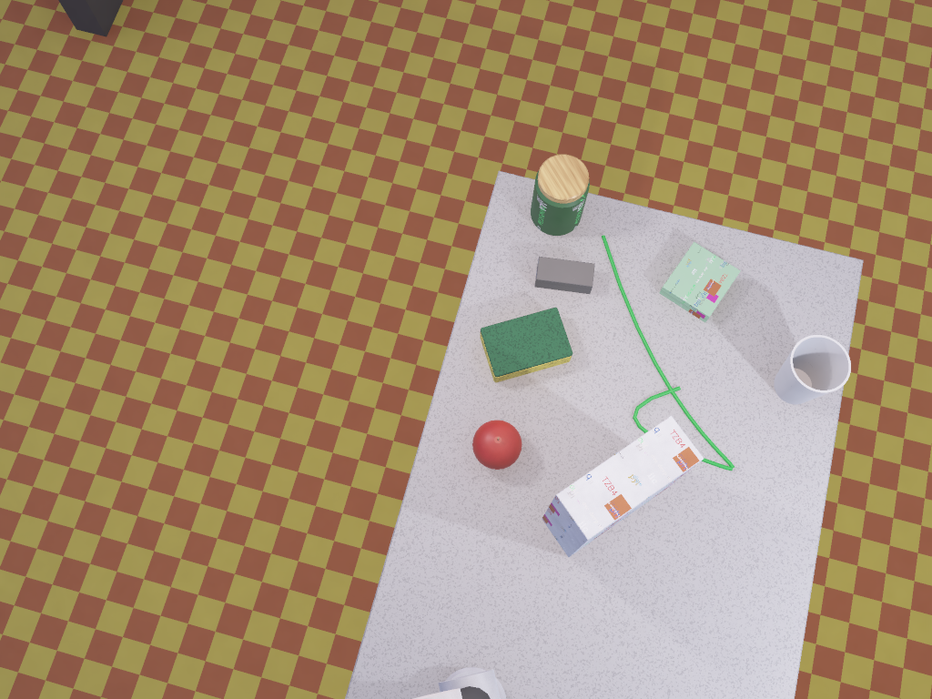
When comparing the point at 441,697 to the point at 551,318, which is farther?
the point at 551,318

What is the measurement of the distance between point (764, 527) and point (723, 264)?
370mm

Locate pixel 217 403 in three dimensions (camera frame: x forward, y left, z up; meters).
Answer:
(2.024, 0.524, -0.114)

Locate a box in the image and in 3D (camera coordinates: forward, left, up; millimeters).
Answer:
(699,282), at (1361, -330, 95)

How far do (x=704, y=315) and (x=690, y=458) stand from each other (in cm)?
31.0

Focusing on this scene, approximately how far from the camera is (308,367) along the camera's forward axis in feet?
6.724

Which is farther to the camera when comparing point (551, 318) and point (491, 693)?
point (551, 318)

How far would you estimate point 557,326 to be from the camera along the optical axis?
4.367 ft

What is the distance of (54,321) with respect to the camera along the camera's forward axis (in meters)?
2.077

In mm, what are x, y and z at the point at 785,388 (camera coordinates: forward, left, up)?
(1296, -430, -52)

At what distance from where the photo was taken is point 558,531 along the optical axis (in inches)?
48.06

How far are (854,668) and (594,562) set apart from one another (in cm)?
90.5

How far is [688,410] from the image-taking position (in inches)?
52.43

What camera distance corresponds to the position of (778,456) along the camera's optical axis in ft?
4.308

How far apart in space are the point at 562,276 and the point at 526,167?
893mm

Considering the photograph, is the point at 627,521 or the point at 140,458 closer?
the point at 627,521

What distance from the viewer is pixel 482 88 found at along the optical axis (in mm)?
2258

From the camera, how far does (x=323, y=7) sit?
7.623 feet
